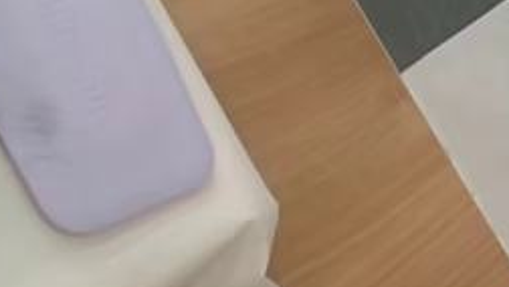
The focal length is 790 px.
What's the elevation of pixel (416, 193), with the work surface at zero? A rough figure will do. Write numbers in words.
Zero centimetres.

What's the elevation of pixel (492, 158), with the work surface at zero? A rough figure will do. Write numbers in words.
Three centimetres.

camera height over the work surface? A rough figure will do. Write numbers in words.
Thirty-three centimetres.

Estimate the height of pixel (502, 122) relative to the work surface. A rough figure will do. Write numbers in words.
Five centimetres.

